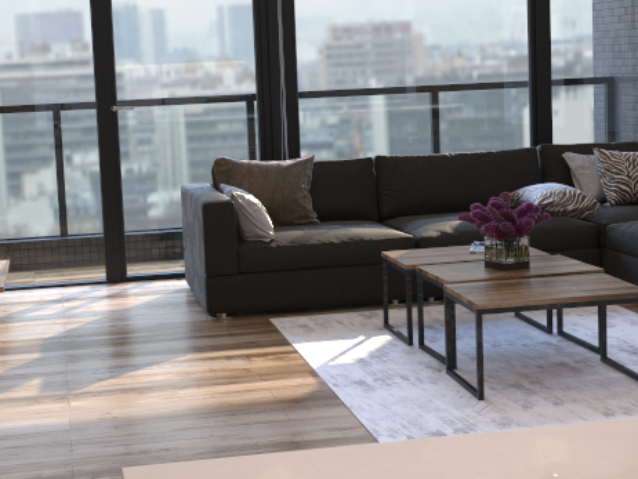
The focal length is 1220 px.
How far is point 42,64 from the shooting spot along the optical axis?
6.83 meters

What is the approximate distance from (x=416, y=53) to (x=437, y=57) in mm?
131

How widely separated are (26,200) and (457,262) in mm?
2840

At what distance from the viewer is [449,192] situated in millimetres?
6805

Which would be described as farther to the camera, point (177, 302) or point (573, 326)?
point (177, 302)

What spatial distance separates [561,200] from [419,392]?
2231mm

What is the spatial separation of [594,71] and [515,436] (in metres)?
6.17

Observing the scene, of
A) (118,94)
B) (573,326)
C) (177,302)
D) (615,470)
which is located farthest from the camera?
(118,94)

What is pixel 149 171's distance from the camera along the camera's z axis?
278 inches

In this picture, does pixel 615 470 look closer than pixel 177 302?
Yes

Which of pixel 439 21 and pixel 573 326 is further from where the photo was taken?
pixel 439 21

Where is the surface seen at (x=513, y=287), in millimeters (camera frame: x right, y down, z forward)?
(723, 179, 4628)

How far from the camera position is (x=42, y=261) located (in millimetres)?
6983

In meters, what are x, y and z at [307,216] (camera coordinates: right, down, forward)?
(-0.06, -0.13, 6.48)

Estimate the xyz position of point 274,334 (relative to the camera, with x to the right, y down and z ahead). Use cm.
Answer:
(-21, 43, 559)

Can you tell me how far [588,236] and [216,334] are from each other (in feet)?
6.58

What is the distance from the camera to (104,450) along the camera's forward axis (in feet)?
13.1

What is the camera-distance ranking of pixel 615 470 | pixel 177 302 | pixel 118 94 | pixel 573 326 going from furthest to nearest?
pixel 118 94 > pixel 177 302 > pixel 573 326 > pixel 615 470

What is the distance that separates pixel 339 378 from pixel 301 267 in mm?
1306

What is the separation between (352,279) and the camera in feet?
19.9

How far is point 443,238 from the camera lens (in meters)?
6.13

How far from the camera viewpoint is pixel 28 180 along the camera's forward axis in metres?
6.90

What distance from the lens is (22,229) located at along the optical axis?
273 inches
